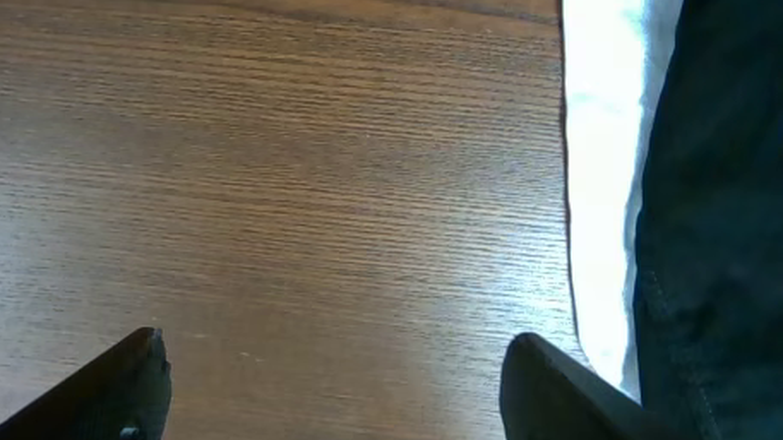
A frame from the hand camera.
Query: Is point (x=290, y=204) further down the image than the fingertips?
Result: No
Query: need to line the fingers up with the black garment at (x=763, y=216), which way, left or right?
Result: Right
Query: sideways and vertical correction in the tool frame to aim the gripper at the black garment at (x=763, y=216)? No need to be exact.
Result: Right: 14 centimetres, then down: 2 centimetres
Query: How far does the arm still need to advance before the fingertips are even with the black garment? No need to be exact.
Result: 8 centimetres
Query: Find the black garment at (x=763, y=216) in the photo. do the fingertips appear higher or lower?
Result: Lower
